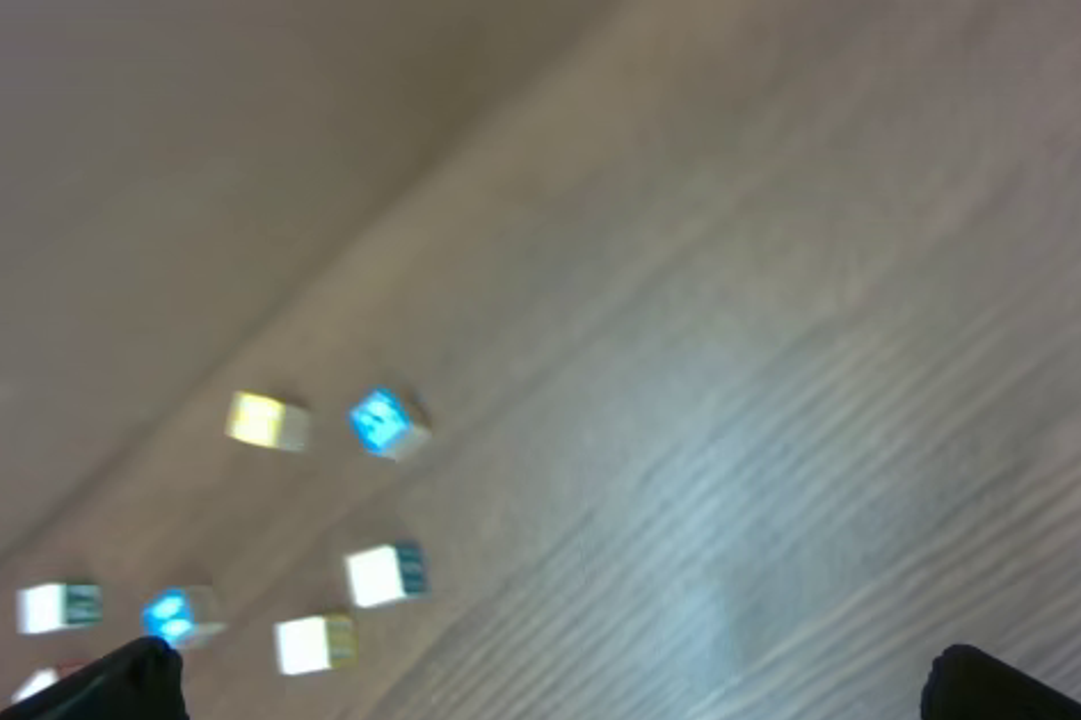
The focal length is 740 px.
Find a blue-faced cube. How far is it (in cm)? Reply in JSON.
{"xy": [387, 421], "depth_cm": 45.5}
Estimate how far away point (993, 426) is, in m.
0.381
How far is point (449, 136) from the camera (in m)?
0.482
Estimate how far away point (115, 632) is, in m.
0.521
